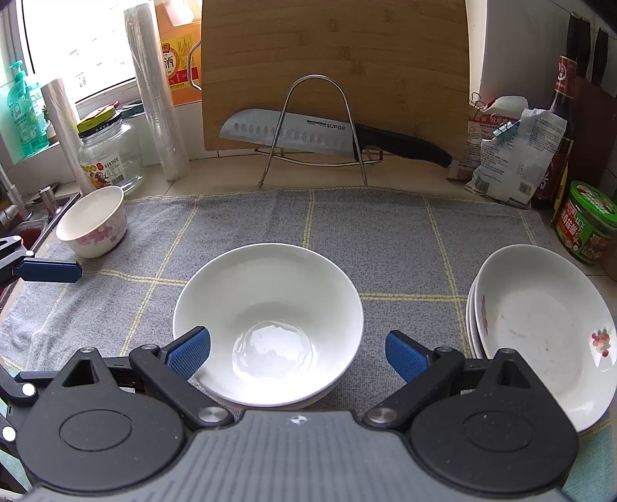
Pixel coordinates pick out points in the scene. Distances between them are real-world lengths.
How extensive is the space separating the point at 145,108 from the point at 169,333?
324 millimetres

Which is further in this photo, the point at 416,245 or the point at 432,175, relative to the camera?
the point at 432,175

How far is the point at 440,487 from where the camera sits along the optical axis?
33mm

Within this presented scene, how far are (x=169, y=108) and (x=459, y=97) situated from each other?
39.4 centimetres

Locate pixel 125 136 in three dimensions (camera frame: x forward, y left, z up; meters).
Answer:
(0.361, 0.273, 0.202)

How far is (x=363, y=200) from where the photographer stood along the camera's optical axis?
0.334 m

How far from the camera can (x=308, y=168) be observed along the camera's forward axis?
395 millimetres

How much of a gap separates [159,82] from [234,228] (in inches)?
9.61

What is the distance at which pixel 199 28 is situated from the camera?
0.991 feet

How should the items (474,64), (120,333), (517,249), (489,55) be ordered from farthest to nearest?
1. (474,64)
2. (489,55)
3. (120,333)
4. (517,249)

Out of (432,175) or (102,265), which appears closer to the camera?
(102,265)

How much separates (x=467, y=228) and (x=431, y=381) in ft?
0.946

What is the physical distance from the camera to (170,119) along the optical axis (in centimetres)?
35.2

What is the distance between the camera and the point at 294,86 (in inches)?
10.93

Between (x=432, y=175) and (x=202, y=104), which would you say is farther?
(x=432, y=175)

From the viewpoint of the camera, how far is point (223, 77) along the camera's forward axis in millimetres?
300

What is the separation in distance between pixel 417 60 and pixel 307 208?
0.237m

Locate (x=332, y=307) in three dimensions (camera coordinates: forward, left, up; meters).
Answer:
(0.159, -0.019, -0.024)

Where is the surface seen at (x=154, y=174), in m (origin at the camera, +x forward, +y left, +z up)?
(0.444, 0.255, 0.159)

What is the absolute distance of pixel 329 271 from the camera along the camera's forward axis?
6.45 inches

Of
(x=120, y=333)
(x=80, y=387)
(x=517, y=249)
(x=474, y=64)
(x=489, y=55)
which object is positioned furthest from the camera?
(x=474, y=64)

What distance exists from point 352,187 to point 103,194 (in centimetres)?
33.9

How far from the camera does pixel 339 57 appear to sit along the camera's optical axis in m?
0.275
